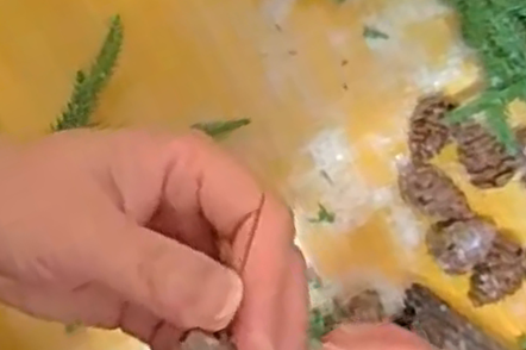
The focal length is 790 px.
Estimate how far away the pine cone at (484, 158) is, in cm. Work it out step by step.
Endpoints: (456, 124), (507, 182)
Actual size ≈ 3.8 cm
Size in the image = √((507 − 456)² + (182 − 124)²) = 77 px
Distance from the camera = focal length × actual size / size in the image = 790 × 3.8 / 77 = 39.0 cm
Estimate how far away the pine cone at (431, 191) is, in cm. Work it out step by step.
Endpoints: (401, 167), (470, 217)
Actual size ≈ 4.2 cm
Size in the image = √((470 − 401)² + (217 − 167)²) = 85 px
Distance from the camera = focal length × actual size / size in the image = 790 × 4.2 / 85 = 39.0 cm
